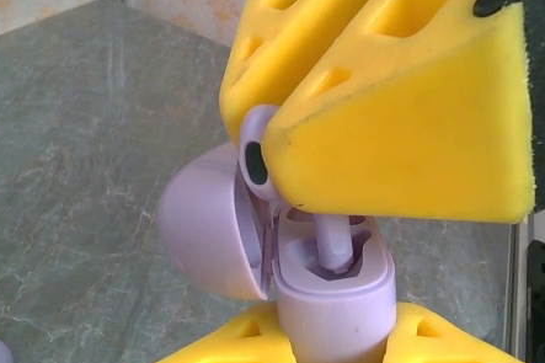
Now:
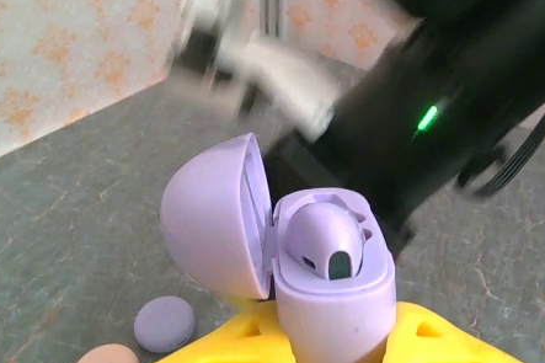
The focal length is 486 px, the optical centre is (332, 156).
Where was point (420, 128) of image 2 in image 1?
moved
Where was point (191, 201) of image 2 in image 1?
moved
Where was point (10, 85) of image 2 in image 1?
out of view
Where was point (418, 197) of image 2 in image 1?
moved
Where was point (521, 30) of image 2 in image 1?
hidden
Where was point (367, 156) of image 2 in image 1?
moved
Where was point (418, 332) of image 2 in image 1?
on the gripper
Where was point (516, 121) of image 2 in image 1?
moved
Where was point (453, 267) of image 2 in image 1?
hidden
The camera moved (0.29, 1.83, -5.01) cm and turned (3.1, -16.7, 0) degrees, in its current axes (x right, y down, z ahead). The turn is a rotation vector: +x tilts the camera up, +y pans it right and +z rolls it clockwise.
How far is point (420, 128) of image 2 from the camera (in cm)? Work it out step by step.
Match in image 1: it moved, so can't triangulate
Depth ≈ 17.4 cm
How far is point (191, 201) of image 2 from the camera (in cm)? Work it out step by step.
Match in image 1: it moved, so can't triangulate
Depth ≈ 7.5 cm
